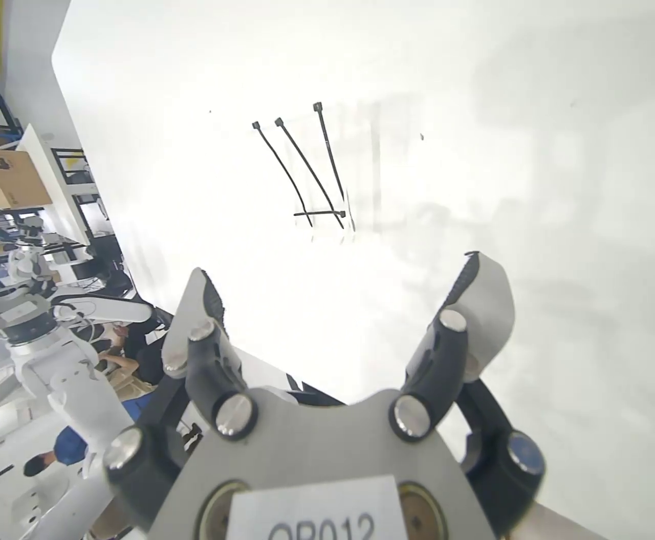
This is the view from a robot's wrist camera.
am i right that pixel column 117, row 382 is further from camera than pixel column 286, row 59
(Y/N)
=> Y
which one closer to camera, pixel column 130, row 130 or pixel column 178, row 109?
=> pixel column 178, row 109
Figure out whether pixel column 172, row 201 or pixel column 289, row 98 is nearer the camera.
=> pixel column 289, row 98
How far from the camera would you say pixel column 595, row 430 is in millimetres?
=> 147mm
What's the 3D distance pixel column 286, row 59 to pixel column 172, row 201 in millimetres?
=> 304mm
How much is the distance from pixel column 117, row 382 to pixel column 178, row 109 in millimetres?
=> 2397mm
